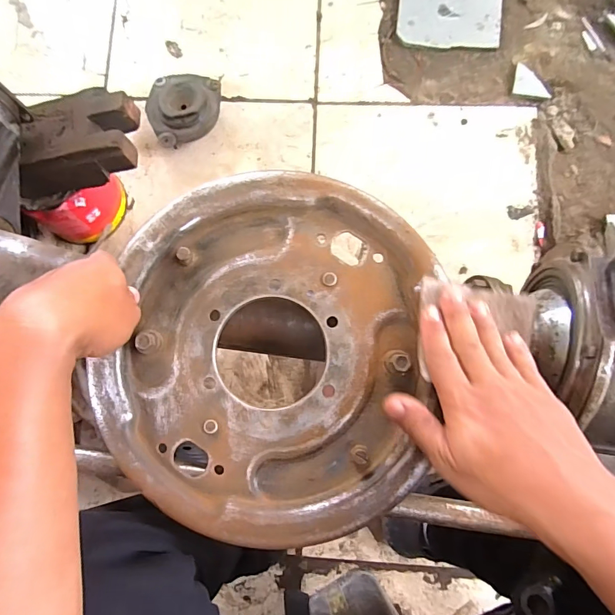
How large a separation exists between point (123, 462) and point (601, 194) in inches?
34.45

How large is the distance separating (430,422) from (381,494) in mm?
72

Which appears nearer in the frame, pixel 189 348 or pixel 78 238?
pixel 189 348

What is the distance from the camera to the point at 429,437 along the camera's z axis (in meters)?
0.29

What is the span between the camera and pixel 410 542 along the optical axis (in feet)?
1.85

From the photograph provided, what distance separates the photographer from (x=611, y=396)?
0.34 metres

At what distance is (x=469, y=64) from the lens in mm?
847

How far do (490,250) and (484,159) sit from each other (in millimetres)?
169

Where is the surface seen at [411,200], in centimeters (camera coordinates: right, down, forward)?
(18.4, -18.9, 79.8)

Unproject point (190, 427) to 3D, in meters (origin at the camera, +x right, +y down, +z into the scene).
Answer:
(-0.099, 0.101, 0.327)

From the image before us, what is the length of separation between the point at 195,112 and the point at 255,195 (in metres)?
0.49

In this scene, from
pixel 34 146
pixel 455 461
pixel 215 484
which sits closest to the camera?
pixel 455 461

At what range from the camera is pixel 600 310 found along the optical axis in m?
0.34

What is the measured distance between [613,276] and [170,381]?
0.36m

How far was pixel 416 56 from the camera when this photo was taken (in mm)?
839

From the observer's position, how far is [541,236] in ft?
2.50

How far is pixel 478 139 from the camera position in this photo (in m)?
0.81

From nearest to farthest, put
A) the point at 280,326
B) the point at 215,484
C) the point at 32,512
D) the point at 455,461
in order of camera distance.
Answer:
1. the point at 32,512
2. the point at 455,461
3. the point at 215,484
4. the point at 280,326

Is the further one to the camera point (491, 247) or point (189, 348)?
point (491, 247)

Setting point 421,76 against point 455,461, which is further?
point 421,76

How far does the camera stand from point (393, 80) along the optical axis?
82.5 centimetres

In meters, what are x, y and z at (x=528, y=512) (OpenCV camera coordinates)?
(0.125, 0.119, 0.239)

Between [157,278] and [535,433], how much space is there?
30.0cm
